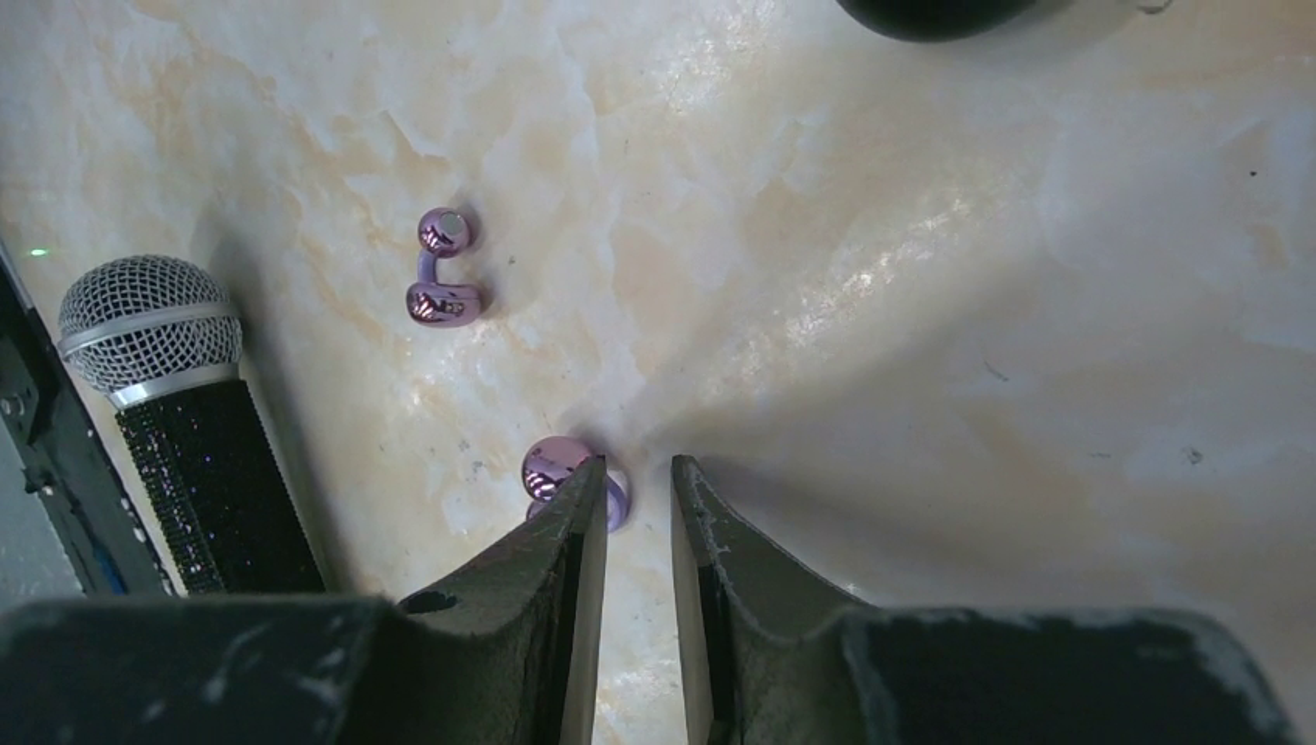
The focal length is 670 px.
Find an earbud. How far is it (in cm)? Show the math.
Position in the image: (446, 306)
Edge pixels: (443, 208), (443, 326)
Apparent size = 326 − 208 = 118 px
Real size ≈ 2.9 cm
Distance = focal length × real size / apparent size = 670 × 2.9 / 118 = 16.5 cm
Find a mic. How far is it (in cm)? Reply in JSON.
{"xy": [148, 345], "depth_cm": 21.0}
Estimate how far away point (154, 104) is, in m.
0.25
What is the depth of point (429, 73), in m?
0.17
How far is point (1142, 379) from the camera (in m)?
0.10
